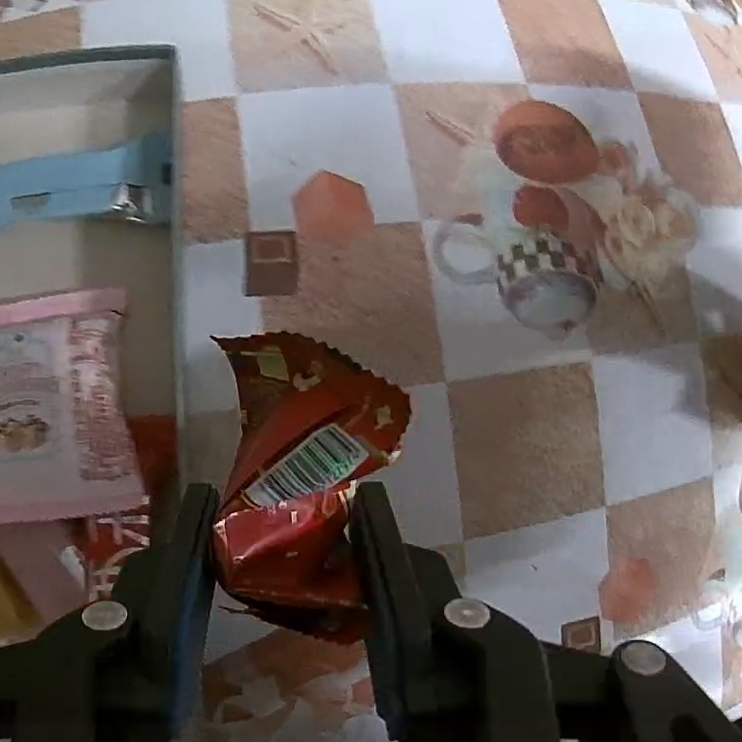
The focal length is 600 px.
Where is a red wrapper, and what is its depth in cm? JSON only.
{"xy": [326, 424], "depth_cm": 9.3}
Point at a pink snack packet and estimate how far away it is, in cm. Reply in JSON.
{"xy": [62, 454], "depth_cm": 17.8}
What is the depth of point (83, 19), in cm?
22.6
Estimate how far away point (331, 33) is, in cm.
23.0
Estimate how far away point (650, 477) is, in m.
0.21
